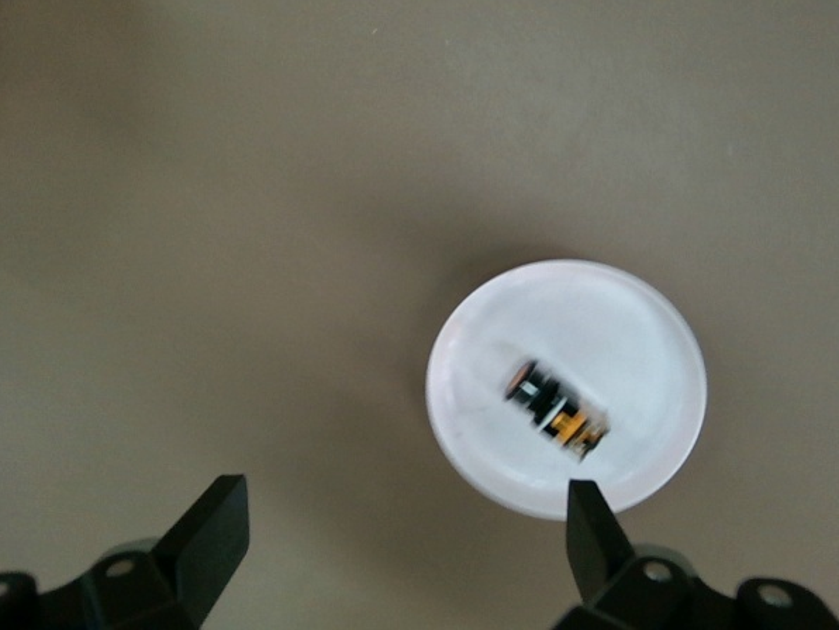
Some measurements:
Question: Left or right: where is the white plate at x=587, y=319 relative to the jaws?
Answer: Right

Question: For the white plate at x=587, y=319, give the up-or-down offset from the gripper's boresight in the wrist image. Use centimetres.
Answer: Up 1.9 centimetres

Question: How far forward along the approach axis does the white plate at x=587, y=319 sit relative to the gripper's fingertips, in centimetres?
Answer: 20.4 centimetres

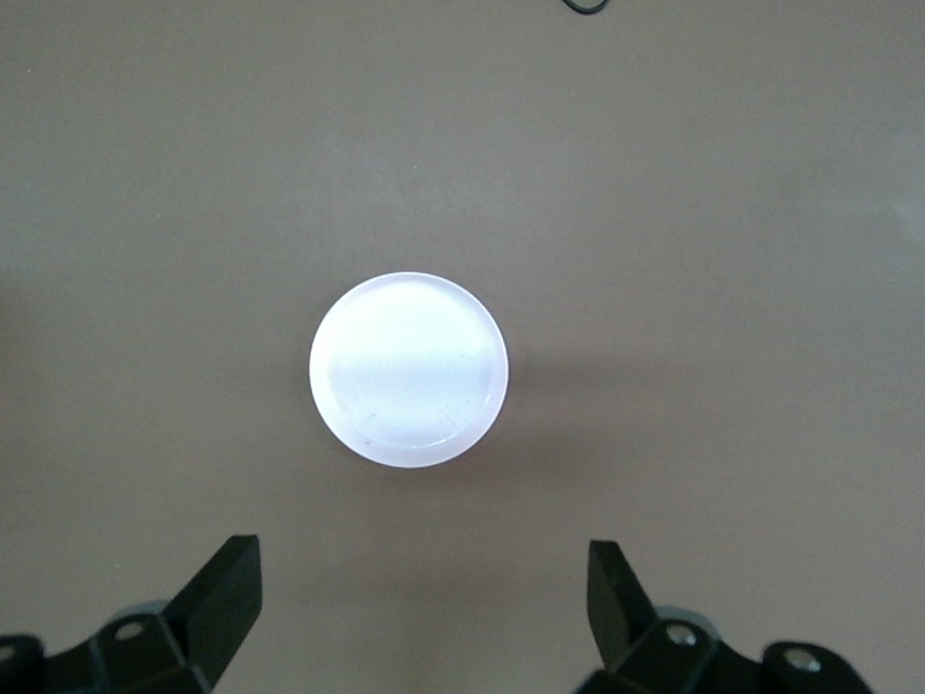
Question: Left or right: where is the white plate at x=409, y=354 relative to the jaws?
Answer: Left

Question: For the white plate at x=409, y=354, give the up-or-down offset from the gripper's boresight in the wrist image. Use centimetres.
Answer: Up 1.1 centimetres

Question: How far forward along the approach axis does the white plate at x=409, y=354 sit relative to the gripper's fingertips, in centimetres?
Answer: 37.3 centimetres

